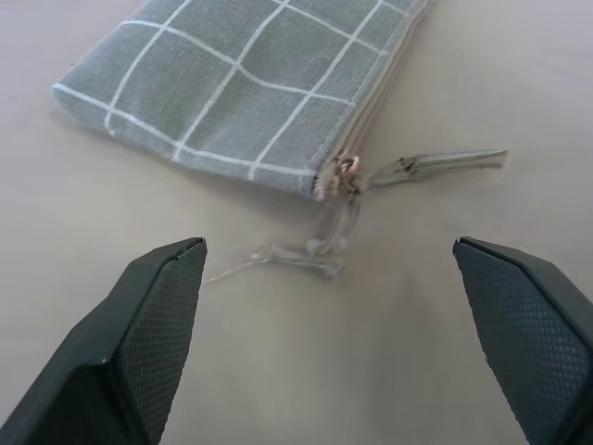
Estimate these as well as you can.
The surface at [66, 111] and the surface at [419, 307] are 0.15 m apart.
Measured from the camera, the farther of the surface at [405, 331] and the surface at [499, 373] is the surface at [405, 331].
Of the surface at [419, 307] and the surface at [128, 159], the one in front from the camera's view is the surface at [419, 307].
Of the surface at [182, 302] and the surface at [66, 111], the more distant from the viewpoint is the surface at [66, 111].
